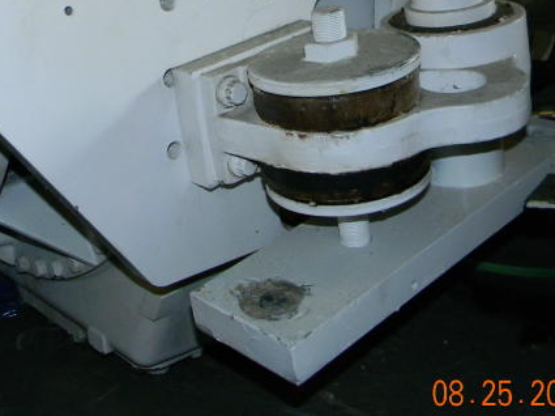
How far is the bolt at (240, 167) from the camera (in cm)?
91.8
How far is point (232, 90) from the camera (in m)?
0.88
